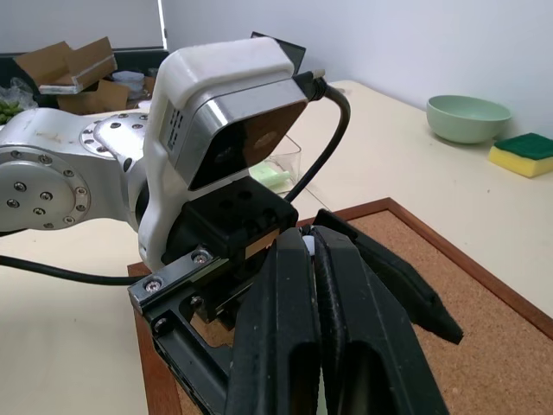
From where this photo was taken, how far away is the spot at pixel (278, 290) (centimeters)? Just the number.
6.7
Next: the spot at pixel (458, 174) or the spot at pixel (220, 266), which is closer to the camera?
spot at pixel (220, 266)
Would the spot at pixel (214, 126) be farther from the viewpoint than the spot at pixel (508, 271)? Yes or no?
No
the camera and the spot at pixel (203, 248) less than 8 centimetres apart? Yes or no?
No
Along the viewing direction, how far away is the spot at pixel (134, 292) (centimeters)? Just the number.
11.4
